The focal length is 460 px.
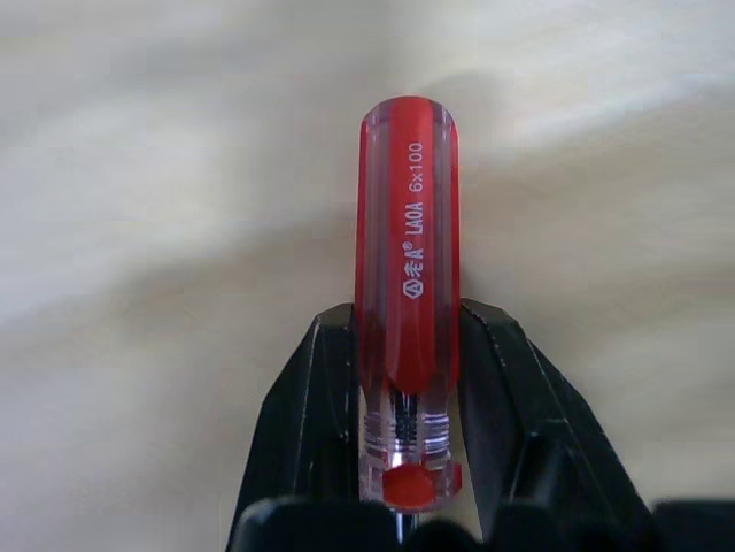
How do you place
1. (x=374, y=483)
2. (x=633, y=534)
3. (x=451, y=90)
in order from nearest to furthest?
(x=633, y=534), (x=374, y=483), (x=451, y=90)

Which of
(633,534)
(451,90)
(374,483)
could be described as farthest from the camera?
(451,90)

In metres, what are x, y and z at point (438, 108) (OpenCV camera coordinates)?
(0.016, -0.037, 0.098)

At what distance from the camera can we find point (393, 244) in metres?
0.092

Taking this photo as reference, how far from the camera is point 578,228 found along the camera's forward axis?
0.111 meters

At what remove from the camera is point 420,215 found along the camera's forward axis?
0.305 feet

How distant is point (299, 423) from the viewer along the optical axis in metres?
0.065

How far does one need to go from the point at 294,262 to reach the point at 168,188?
3.9 centimetres

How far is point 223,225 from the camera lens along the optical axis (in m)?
0.114

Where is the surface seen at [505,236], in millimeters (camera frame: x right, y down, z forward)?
(34, -10, 111)

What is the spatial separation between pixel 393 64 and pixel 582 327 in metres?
0.083

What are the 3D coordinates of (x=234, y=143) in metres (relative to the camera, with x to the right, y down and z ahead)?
(-0.034, -0.035, 0.118)

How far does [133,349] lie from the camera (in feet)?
0.350

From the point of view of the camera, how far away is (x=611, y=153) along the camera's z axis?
11.5 centimetres

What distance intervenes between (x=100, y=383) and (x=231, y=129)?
70mm

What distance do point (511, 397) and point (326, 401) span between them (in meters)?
0.028

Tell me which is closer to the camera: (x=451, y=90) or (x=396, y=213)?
(x=396, y=213)

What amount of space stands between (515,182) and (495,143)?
1.2 centimetres

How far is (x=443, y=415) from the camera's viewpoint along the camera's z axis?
0.090 m

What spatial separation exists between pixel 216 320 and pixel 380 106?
62mm

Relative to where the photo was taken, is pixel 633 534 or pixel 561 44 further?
pixel 561 44

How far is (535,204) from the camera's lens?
0.112 meters
